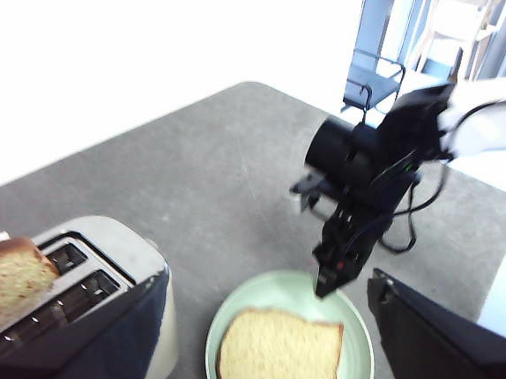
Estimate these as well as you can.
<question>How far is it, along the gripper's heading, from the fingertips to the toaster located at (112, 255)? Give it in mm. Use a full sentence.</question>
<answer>To be level with the toaster located at (112, 255), the gripper must still advance 260 mm.</answer>
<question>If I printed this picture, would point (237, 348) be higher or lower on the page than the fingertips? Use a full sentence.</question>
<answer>Point (237, 348) is lower in the picture.</answer>
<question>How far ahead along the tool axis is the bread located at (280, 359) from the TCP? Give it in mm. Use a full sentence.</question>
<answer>The forward distance from the fingertips along the tool axis to the bread located at (280, 359) is 292 mm.</answer>
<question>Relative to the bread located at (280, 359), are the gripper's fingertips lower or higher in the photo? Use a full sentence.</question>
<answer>The gripper's fingertips are higher in the photo.</answer>
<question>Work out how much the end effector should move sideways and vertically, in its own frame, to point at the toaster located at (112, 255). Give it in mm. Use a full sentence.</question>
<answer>The in-plane displacement from the gripper axis to the toaster located at (112, 255) amounts to 164 mm to the left and 128 mm down.</answer>
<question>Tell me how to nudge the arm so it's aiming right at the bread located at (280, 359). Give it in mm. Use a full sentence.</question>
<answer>Pointing the fingers straight at the bread located at (280, 359) calls for a shift of 16 mm to the right and 293 mm down.</answer>
